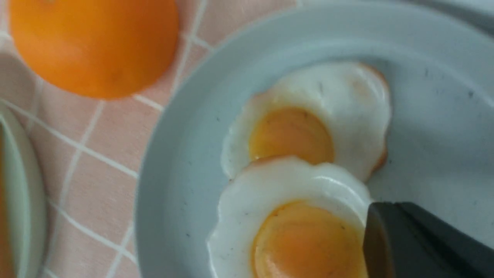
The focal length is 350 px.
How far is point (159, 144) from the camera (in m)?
0.180
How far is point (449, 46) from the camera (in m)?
0.142
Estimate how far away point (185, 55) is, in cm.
19.3
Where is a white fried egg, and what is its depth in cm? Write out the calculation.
Pixel: (318, 119)
Edge pixels: (235, 119), (389, 121)
Span in pixels = √((389 - 235)² + (121 - 119)²) = 154 px
True span ≈ 7.2 cm
Distance from the camera = focal length × true span / span in pixels = 350 × 7.2 / 154 = 16.4 cm
